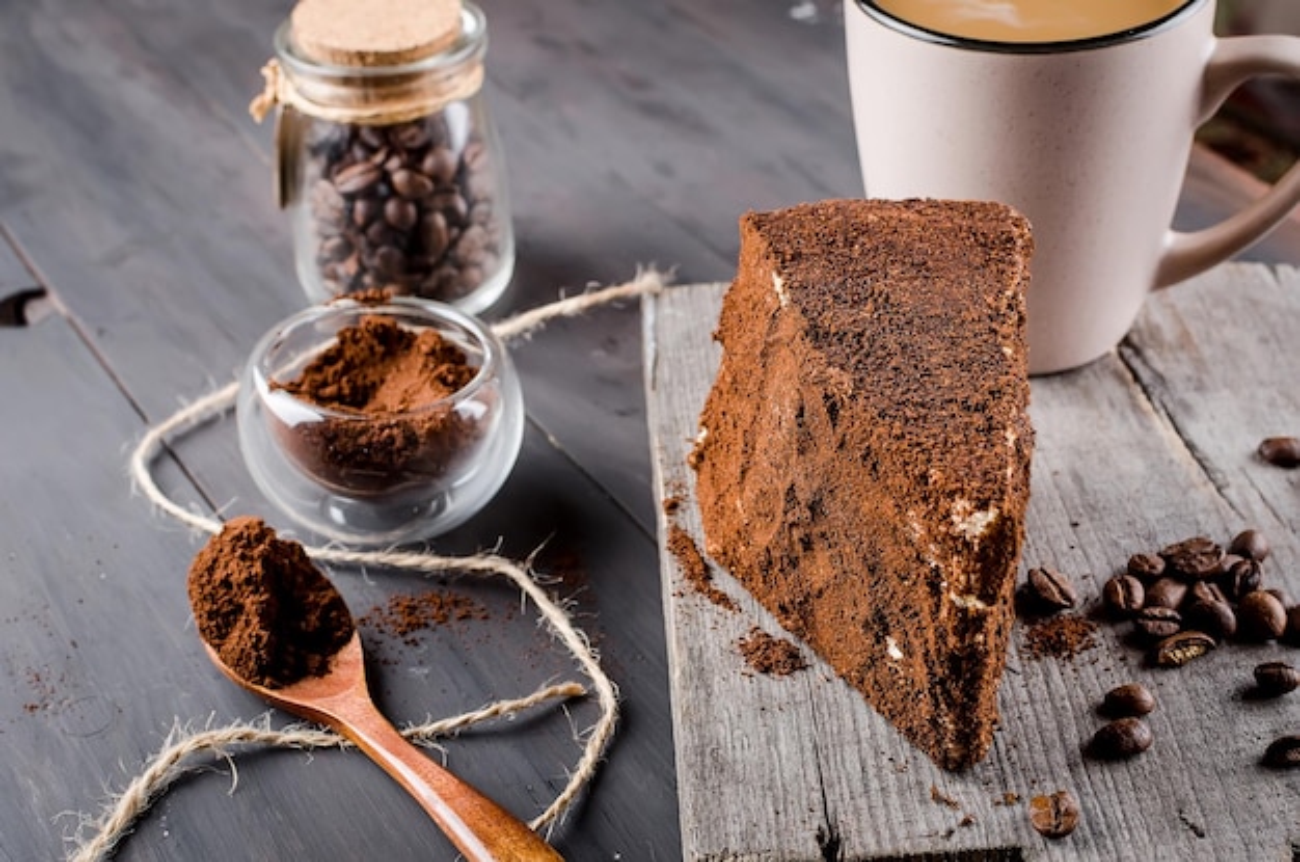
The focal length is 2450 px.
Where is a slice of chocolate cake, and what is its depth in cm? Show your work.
Location: (879, 449)
Opposite edges: (858, 200), (921, 748)
Size in pixels = sqrt((921 - 858)^2 + (748 - 200)^2) = 552 px
Real size ≈ 11.4 cm
Distance = focal length * real size / size in pixels = 2450 * 11.4 / 552 = 50.6 cm
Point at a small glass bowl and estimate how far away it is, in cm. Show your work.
Location: (378, 447)
Opposite edges: (239, 426), (522, 437)
Size in pixels = sqrt((522 - 239)^2 + (437 - 426)^2) = 283 px
Real size ≈ 6.6 cm
Distance = focal length * real size / size in pixels = 2450 * 6.6 / 283 = 57.1 cm
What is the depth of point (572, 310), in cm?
65.8
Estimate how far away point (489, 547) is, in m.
0.581
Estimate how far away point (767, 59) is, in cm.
77.4
